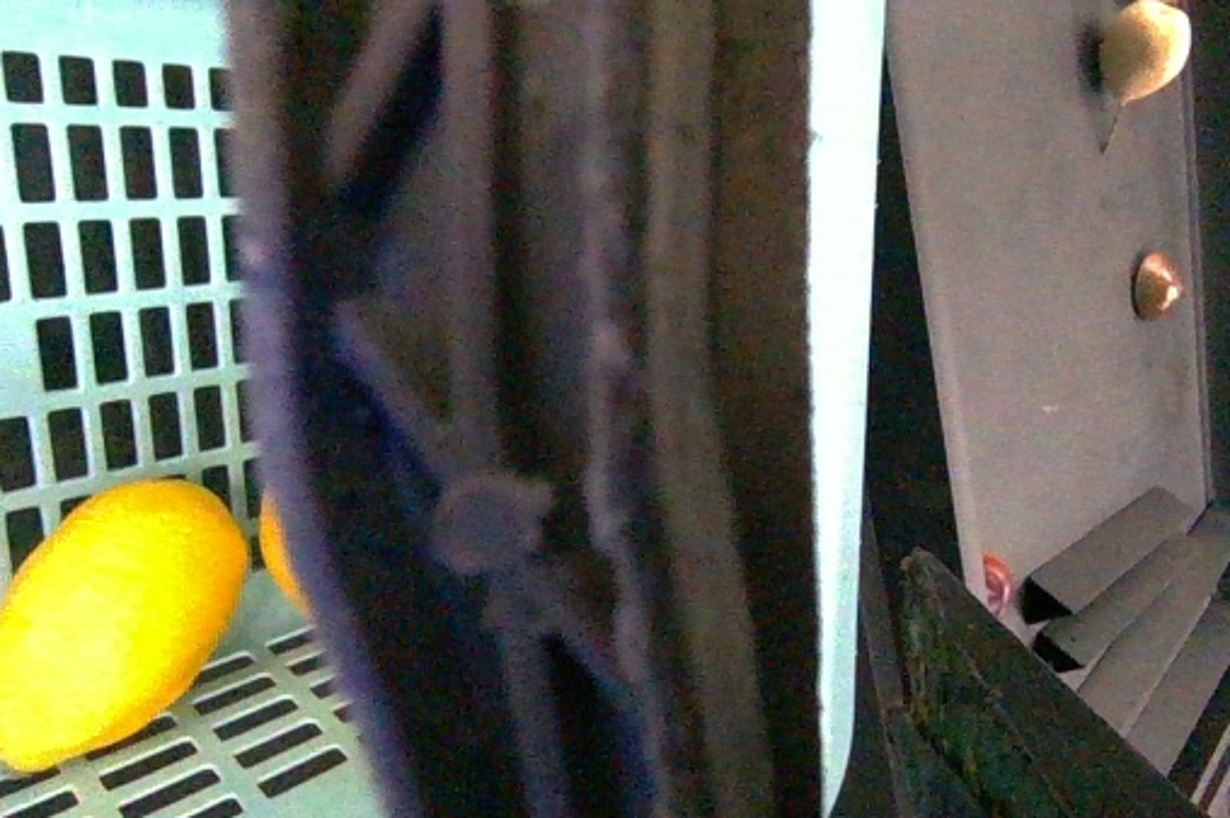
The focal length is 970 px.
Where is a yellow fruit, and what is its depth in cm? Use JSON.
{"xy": [112, 625], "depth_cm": 27.2}
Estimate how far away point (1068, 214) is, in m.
0.889
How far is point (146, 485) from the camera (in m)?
0.299
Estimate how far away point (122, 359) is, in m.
0.313
